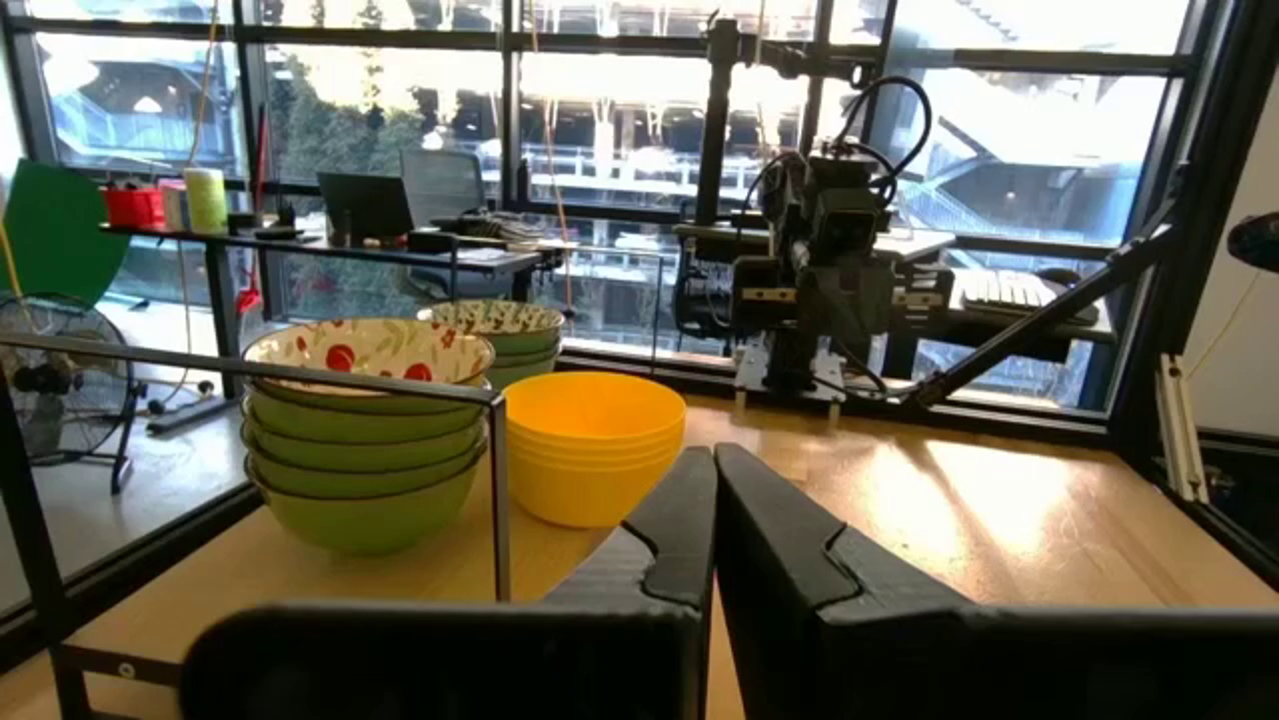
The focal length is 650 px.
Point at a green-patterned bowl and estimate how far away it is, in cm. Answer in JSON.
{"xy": [294, 421], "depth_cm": 29.3}
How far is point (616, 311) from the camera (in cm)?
326.9
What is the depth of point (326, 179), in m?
2.253
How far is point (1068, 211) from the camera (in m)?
2.717
